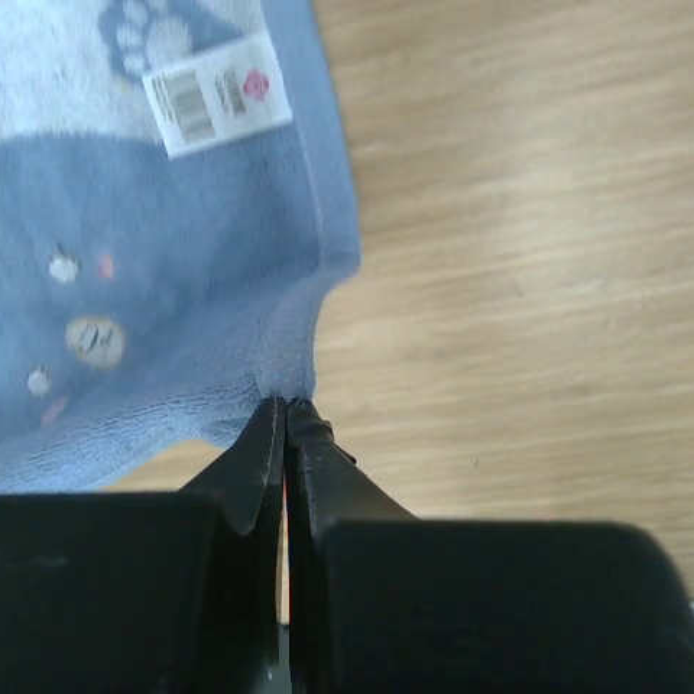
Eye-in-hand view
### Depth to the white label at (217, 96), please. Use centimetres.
roughly 20.8 centimetres

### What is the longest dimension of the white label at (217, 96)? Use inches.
roughly 2.0 inches

